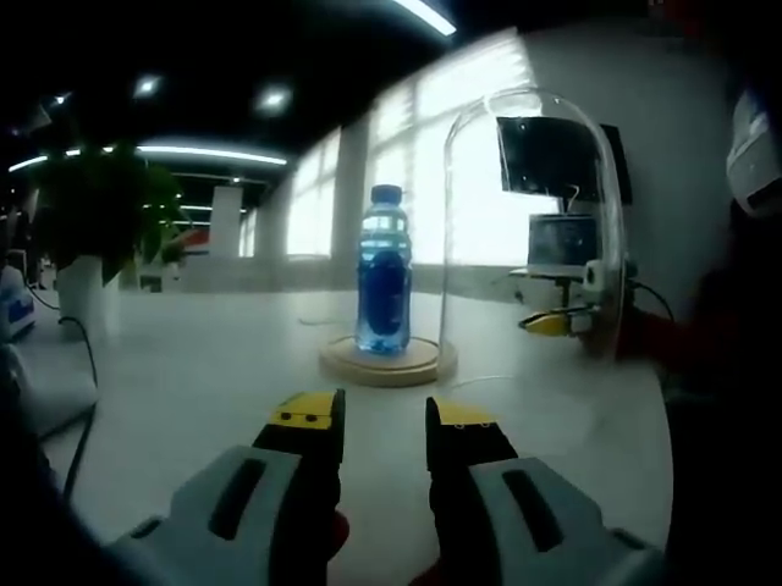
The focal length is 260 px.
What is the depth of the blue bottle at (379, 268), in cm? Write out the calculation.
True span ≈ 6.3 cm
Edge pixels: (358, 268), (409, 270)
Span in pixels = √((409 - 358)² + (270 - 268)²) = 51 px
Distance = focal length · true span / span in pixels = 260 · 6.3 / 51 = 32.1 cm
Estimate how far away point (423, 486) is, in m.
0.124
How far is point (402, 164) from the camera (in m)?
1.990
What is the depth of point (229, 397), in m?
0.209
